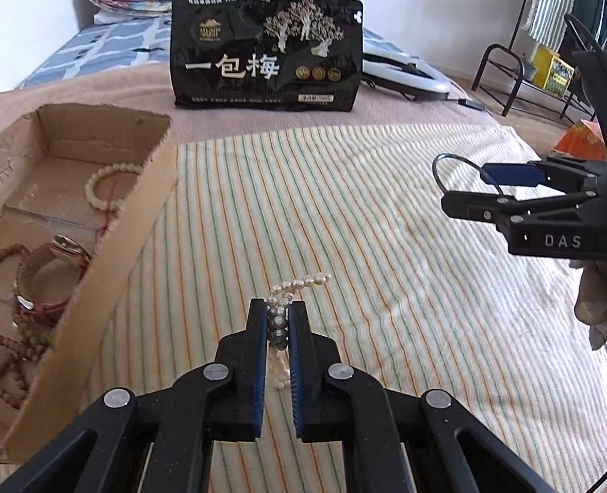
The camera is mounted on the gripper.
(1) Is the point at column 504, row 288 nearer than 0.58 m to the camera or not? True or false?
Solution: true
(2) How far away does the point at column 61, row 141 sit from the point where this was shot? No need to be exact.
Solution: ~0.23 m
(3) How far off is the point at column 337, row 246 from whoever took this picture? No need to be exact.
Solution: ~0.24 m
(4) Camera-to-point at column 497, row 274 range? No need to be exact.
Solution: ~0.25 m
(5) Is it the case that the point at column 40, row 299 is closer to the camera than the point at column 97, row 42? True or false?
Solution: true
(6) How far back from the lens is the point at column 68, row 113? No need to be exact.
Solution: ~0.21 m
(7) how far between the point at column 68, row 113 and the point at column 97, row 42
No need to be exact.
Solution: ~0.64 m
